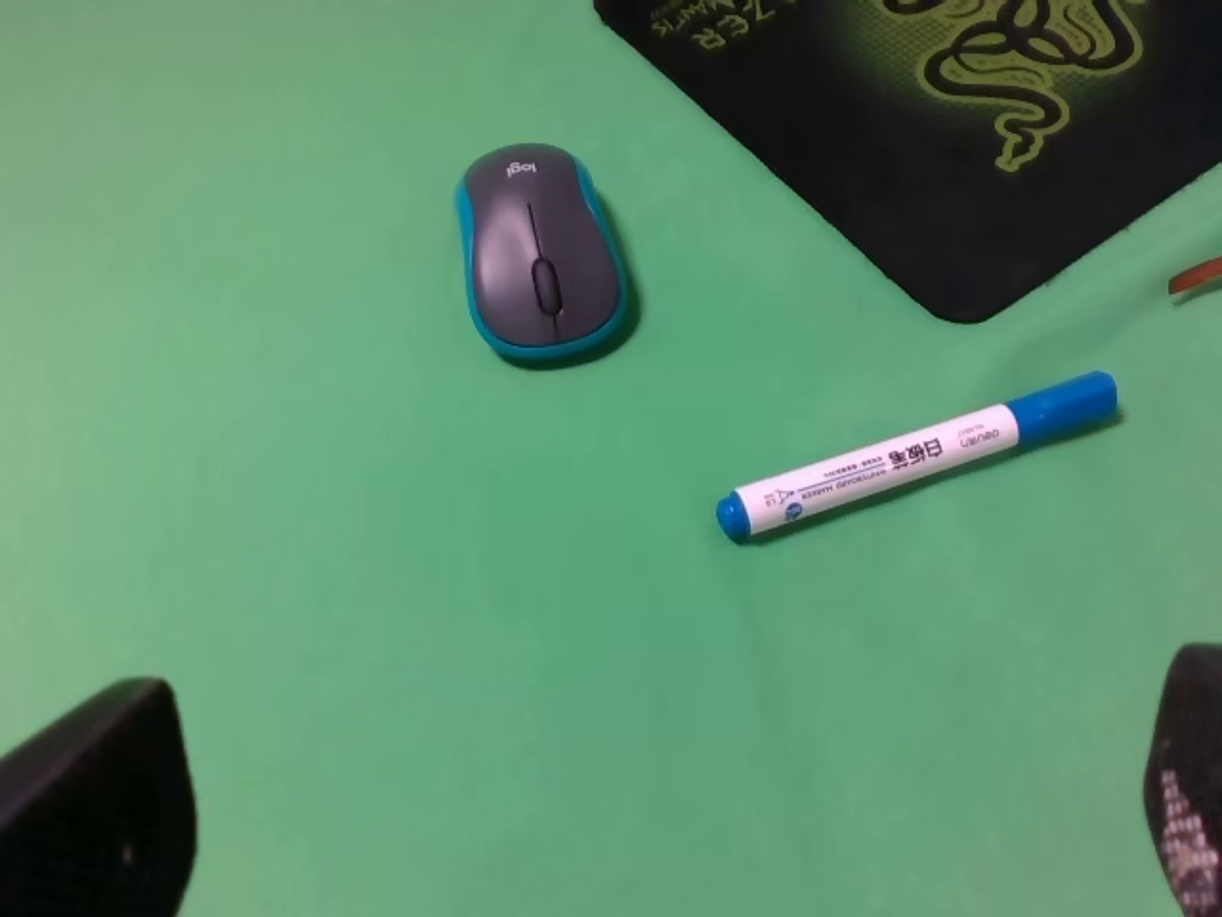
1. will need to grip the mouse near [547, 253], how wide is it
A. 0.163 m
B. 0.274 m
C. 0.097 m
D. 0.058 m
D.
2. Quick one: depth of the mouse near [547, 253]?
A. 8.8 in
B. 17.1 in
B.
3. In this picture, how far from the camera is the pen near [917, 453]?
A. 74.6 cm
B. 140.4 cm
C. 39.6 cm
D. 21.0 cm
C.
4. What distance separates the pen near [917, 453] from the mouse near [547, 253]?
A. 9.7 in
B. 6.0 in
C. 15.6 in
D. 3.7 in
B.
